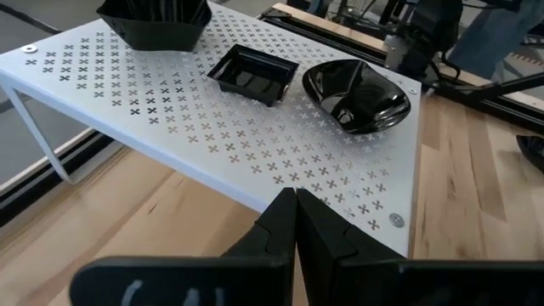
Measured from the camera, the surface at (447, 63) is 632 mm away.
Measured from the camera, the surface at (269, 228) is 71 mm away.
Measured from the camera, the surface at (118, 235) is 282 mm away.
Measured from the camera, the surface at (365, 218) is 167 mm away.
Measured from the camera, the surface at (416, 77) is 602 mm away.
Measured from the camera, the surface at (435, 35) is 548 mm away.
